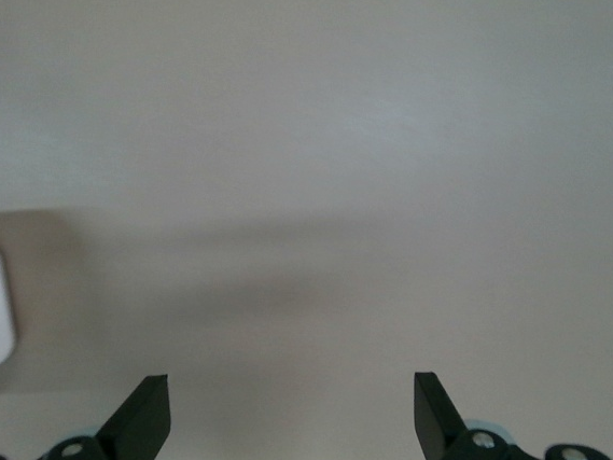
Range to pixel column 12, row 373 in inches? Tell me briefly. The camera is 24.7 inches from pixel column 12, row 373.
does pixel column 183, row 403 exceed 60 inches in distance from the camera no
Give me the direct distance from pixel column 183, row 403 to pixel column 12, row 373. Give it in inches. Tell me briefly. ~10.2 inches
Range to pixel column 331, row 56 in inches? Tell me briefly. I'd say 21.1 inches.
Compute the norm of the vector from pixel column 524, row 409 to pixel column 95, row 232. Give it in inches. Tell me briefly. Estimated: 26.0 inches.
